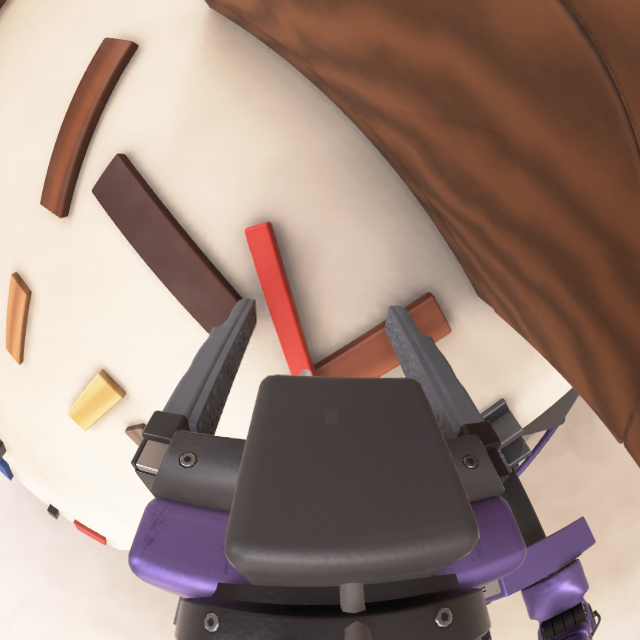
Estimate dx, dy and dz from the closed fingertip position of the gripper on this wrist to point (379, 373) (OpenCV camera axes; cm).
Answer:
(4.2, 4.3, 2.7)

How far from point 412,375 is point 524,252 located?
0.071 m

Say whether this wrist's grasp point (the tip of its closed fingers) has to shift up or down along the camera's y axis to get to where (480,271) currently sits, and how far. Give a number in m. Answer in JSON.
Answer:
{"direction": "up", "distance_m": 0.023}

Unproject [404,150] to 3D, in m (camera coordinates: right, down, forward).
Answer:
(0.038, -0.076, 0.103)

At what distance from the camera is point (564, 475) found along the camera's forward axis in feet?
3.505

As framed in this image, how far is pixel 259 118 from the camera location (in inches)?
4.96

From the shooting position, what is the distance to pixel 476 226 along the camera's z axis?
3.83 inches

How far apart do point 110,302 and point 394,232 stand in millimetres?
218

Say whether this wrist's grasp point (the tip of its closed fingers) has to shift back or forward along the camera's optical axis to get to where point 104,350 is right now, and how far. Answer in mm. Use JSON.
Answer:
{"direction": "forward", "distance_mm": 29}

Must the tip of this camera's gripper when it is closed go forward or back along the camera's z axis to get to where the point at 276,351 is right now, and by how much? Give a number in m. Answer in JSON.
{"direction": "forward", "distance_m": 0.029}

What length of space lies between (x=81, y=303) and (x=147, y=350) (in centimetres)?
7.8

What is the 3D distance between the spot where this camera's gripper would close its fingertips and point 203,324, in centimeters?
8.1

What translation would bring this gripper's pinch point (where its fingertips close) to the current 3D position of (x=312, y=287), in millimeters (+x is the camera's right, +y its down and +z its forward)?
(-6, -17, 7)

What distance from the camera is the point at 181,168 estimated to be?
13.7cm

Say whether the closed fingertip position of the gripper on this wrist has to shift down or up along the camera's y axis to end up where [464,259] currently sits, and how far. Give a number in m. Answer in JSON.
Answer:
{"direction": "up", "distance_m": 0.033}

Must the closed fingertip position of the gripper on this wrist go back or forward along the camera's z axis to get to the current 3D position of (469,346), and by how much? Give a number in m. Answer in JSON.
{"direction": "forward", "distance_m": 0.030}

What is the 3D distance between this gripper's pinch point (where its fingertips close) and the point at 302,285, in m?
0.023

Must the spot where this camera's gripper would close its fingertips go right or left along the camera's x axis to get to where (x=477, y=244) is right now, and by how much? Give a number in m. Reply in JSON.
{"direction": "right", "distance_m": 0.072}

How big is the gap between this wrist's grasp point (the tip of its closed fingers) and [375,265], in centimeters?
4.6

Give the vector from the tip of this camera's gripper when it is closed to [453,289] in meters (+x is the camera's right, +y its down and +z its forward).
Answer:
(0.092, -0.018, 0.008)
